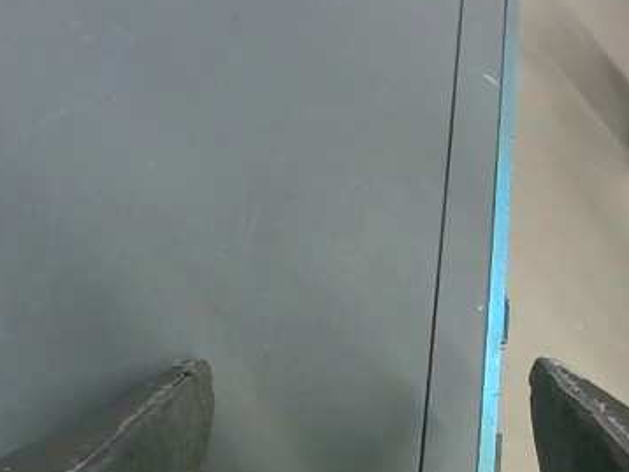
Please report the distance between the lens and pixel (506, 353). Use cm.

52 cm

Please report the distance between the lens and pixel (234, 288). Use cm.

16 cm

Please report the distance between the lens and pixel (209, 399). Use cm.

15 cm

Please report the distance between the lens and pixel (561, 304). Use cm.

55 cm

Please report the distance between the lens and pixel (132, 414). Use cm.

11 cm

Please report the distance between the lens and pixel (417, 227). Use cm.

18 cm

